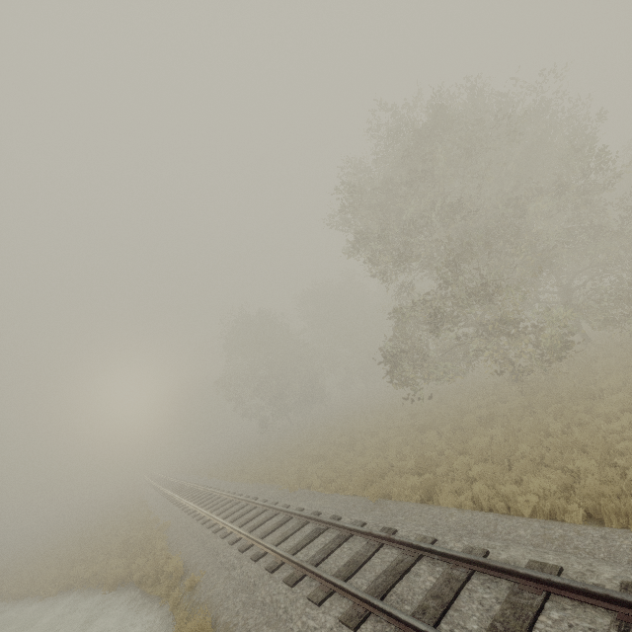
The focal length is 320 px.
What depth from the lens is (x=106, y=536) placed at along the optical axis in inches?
854

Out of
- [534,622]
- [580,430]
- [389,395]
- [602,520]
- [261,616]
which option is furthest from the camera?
[389,395]

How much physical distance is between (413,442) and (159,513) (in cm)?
1987

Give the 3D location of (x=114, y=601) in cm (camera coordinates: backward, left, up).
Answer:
(-1256, 803, -1137)

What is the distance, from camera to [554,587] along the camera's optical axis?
14.9 ft

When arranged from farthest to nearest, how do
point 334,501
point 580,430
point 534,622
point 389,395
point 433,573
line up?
point 389,395
point 334,501
point 580,430
point 433,573
point 534,622

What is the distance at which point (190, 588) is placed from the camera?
9820 mm

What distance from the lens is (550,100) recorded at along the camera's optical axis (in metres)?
17.4

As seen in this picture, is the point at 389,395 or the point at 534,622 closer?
the point at 534,622

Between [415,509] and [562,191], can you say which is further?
[562,191]

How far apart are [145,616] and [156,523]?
11.5 m

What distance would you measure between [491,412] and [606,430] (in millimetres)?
4790

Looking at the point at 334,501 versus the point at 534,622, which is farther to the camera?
the point at 334,501

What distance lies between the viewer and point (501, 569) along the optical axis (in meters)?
5.13

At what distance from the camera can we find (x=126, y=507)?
34375mm

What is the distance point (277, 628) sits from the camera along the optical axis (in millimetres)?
6414

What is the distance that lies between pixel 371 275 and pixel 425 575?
13643 millimetres

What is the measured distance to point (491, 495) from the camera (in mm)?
8156

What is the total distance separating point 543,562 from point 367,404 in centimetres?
3009

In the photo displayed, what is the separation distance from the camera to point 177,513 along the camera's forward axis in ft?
65.1

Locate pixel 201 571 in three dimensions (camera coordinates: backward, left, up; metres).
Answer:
(-10.21, 3.69, -8.25)

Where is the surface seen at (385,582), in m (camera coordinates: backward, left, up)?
(-6.12, -1.35, -5.16)

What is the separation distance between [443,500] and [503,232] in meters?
12.6
